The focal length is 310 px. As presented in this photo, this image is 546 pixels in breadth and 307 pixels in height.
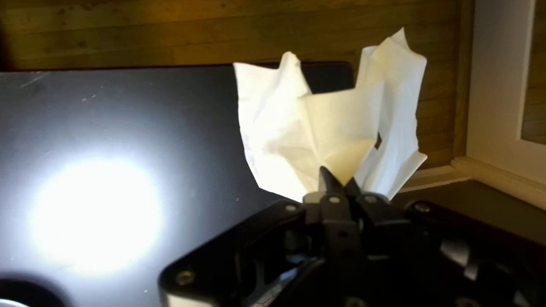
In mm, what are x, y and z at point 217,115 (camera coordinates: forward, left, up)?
(339, 62, 43)

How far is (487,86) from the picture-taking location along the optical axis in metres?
1.060

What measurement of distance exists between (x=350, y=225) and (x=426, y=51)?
114.6 centimetres

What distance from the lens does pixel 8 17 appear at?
2.734ft

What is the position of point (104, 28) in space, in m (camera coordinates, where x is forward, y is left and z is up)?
(0.880, 0.477, 0.354)

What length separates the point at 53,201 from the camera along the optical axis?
333 mm

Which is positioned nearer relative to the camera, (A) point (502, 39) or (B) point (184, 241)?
(B) point (184, 241)

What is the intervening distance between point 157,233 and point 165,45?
0.718 metres

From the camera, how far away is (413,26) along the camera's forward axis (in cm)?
104.2

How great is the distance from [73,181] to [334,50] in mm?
879

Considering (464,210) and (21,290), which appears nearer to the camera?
(21,290)

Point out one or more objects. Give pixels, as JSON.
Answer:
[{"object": "tissue", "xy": [282, 140]}]

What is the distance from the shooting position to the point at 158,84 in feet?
1.051

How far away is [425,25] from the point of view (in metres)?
1.046

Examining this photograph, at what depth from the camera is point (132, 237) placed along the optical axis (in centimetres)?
35.8

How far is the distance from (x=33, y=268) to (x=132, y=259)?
104mm

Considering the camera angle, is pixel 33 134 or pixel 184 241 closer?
pixel 33 134

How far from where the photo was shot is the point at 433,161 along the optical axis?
46.35 inches
